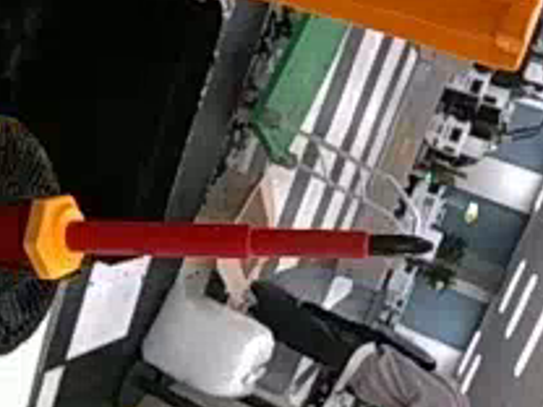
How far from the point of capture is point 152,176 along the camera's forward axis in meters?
0.386

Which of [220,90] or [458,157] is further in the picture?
[458,157]

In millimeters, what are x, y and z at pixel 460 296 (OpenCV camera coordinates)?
(4066, 2014, 12373)

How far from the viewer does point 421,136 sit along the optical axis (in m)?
7.780

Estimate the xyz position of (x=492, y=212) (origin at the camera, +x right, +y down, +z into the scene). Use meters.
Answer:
(4.753, 0.212, 12.543)

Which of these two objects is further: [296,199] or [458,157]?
[458,157]

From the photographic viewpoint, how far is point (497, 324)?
11.079 meters

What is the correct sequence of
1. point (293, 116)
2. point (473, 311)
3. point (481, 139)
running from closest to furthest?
1. point (293, 116)
2. point (481, 139)
3. point (473, 311)

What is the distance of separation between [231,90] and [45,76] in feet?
7.022

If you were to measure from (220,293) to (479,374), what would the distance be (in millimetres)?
8693

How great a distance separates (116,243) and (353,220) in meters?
6.614

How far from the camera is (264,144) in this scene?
2560mm

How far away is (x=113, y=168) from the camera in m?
0.390

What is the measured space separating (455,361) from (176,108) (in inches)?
504.84

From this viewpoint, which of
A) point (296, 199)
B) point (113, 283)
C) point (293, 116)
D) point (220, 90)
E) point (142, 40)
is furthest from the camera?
point (296, 199)

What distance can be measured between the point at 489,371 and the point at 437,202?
9.884ft

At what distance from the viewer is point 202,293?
3004 mm

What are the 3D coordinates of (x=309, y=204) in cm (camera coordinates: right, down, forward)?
(29.6, 1.5, 458.6)

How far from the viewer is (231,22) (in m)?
2.264

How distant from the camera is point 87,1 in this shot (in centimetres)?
37.5

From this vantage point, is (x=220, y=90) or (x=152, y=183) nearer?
(x=152, y=183)

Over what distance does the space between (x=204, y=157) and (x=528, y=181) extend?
37.877ft

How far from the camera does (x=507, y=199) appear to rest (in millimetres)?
12534
